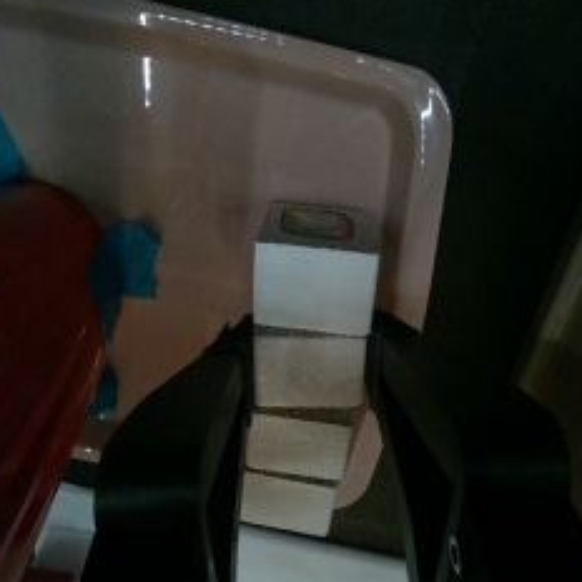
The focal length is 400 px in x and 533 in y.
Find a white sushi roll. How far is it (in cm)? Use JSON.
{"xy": [317, 277], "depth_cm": 11.9}
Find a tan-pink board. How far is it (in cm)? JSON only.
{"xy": [242, 89], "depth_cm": 13.7}
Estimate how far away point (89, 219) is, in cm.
14.8
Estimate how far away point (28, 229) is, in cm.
12.2
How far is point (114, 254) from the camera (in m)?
0.15
